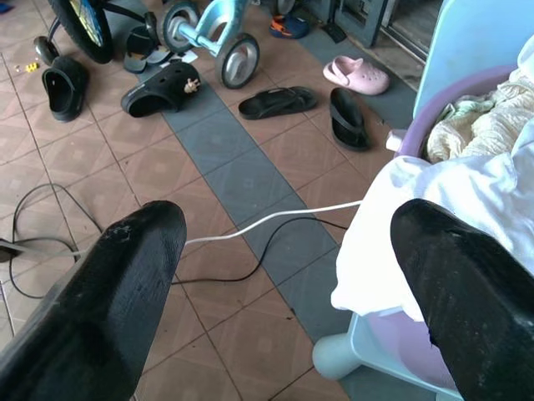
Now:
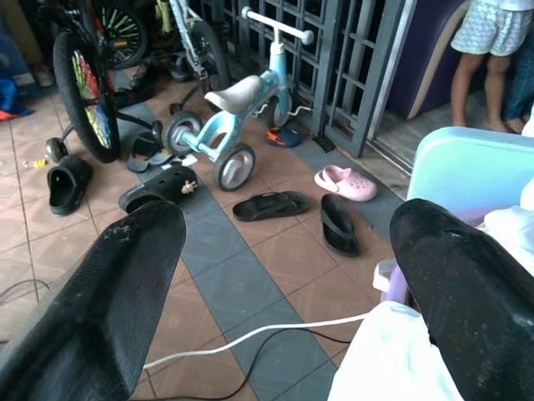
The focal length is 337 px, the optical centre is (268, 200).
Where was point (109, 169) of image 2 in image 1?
[106, 70]
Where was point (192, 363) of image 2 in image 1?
[209, 253]
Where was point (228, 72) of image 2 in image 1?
out of view
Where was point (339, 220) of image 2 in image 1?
[348, 114]
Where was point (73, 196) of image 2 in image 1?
[72, 101]
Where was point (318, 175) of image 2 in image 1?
[327, 67]
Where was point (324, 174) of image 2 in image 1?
[334, 66]
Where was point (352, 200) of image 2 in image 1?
[363, 94]
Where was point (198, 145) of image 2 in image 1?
[198, 39]
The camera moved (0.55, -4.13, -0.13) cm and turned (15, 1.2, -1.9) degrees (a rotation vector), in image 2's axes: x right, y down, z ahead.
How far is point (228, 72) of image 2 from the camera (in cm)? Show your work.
Same point in image 1: out of view, so can't triangulate
Depth ≈ 124.2 cm
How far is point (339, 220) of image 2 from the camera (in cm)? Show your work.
Same point in image 1: (348, 114)
Lens distortion: small
Without the rotation = (348, 114) rotated by (-15, -1.2, 1.9) degrees = (340, 207)
Parallax in y = 207 - 220 = -13 px
Pixels from centre = 207 - 200 = 7 px
Depth = (focal length * move down - pixels from centre * move ahead) / parallax = (337 * (-4.13) - 7 * (-0.13)) / (-13) = (-1391.81 - (-0.91)) / (-13) = -1390.9 / (-13) = 107.0 cm
